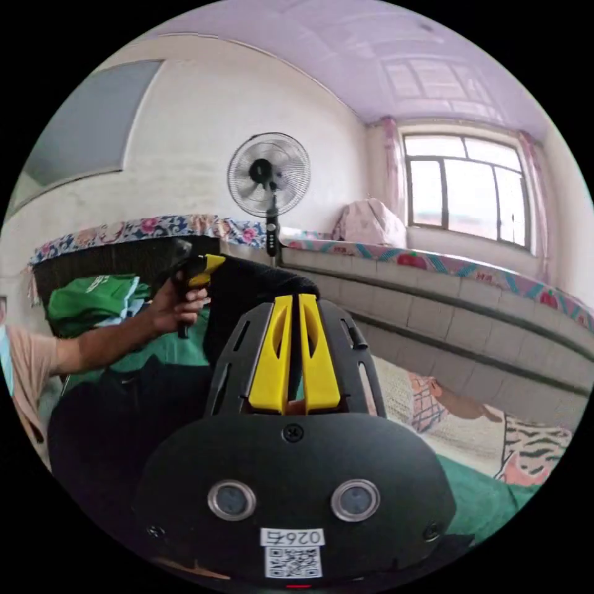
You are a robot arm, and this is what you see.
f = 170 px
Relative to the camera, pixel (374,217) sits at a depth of 2185 mm.
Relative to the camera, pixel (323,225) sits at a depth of 2341 mm.
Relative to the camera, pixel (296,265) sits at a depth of 1632 mm.
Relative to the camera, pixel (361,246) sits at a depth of 1140 mm.
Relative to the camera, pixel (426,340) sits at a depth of 952 mm.
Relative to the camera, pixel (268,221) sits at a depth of 1171 mm.
